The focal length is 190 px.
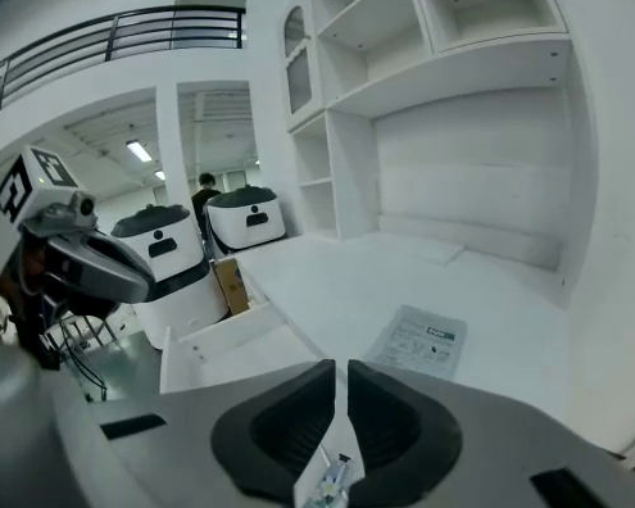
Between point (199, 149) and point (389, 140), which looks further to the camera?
point (199, 149)

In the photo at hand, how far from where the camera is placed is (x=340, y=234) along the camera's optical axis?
2.472 feet

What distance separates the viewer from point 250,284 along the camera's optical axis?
2.276 ft

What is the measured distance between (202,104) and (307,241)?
9.293 feet

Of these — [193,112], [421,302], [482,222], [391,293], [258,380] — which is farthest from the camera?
[193,112]

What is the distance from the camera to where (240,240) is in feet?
4.436

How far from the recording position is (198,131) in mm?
2995

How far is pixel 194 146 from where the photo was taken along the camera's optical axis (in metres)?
3.756

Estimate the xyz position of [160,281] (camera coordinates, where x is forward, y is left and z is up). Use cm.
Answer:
(99.4, 93.2, -15.1)

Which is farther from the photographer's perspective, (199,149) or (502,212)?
(199,149)

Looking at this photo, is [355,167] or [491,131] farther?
[355,167]

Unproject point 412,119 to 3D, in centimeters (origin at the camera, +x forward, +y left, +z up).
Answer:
(58.9, -33.7, 50.3)

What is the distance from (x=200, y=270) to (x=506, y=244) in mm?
1537

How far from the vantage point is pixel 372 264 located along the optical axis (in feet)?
1.707

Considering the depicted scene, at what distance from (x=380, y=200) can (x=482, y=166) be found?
17.64 inches

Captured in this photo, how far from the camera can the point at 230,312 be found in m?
1.364

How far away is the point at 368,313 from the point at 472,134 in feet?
2.044

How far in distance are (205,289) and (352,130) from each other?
4.096 feet

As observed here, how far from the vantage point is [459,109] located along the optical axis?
438mm

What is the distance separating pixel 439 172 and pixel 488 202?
195 mm

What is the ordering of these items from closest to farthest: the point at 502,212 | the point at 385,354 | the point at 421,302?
the point at 385,354, the point at 421,302, the point at 502,212

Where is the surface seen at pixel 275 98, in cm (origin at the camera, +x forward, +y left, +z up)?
(134.6, 36.7, 126.4)

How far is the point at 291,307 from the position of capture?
38.6 centimetres
